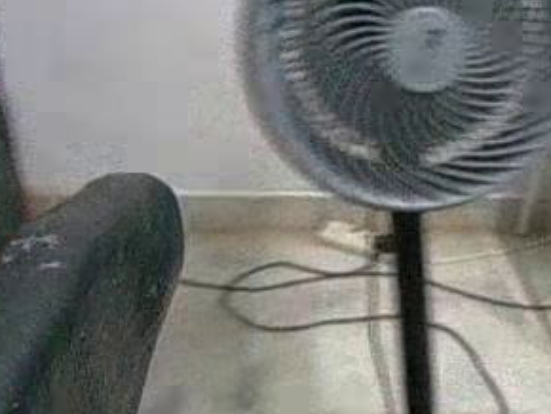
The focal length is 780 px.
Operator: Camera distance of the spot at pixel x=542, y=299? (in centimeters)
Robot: approximately 123.8 centimeters
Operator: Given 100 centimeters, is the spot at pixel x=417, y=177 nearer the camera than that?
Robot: yes
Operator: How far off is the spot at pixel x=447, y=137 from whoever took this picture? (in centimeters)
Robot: approximately 57.0 centimeters
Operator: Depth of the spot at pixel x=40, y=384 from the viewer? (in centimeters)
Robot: approximately 6.5 centimeters
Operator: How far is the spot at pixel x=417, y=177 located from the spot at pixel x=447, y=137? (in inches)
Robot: approximately 1.5 inches
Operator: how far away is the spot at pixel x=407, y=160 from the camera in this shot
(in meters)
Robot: approximately 0.576 meters
